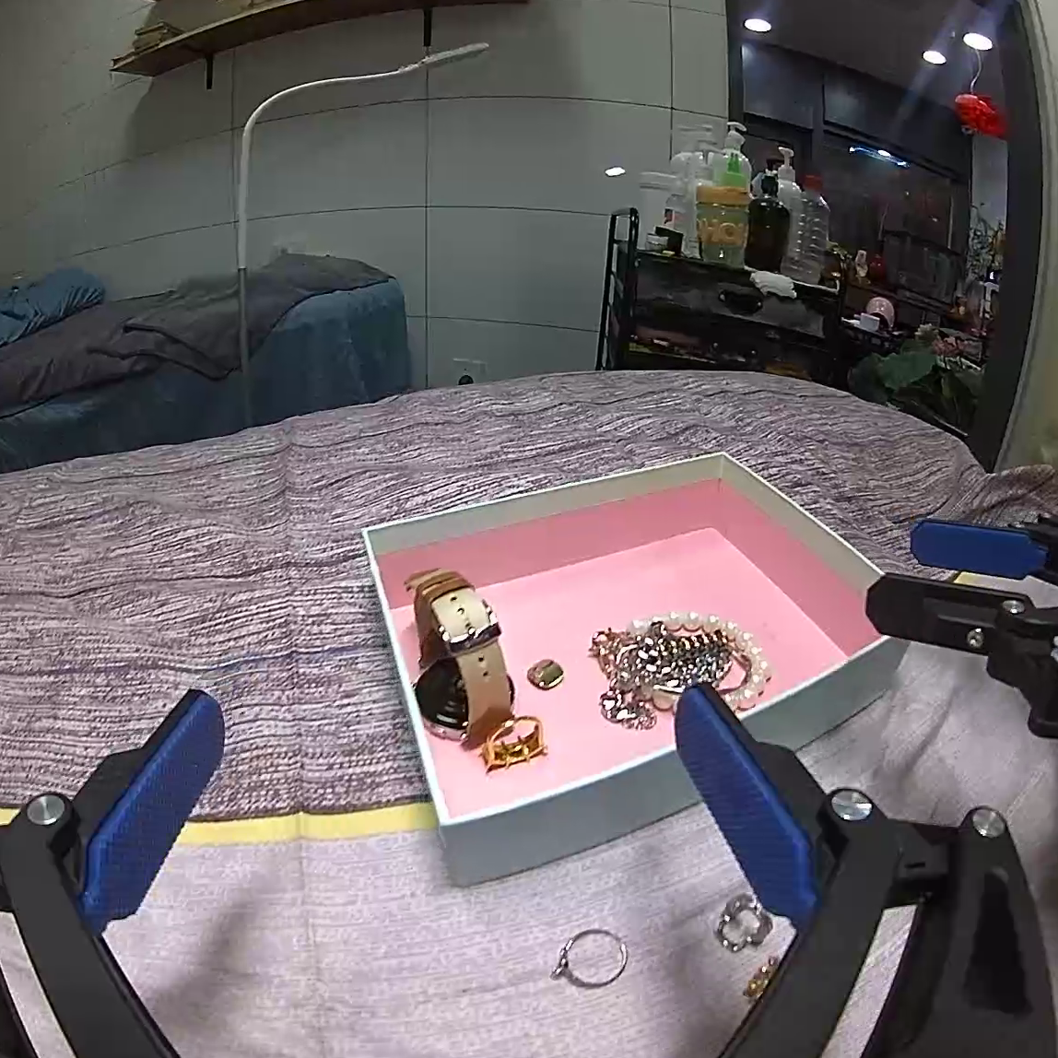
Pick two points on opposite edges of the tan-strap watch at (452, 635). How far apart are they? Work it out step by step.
True span ≈ 6.8 cm
Endpoints: (437, 570), (478, 746)
Span in the image = √((478 - 437)² + (746 - 570)²) = 181 px
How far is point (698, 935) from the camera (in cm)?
12.9
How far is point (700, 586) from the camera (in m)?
0.271
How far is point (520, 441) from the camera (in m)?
0.419
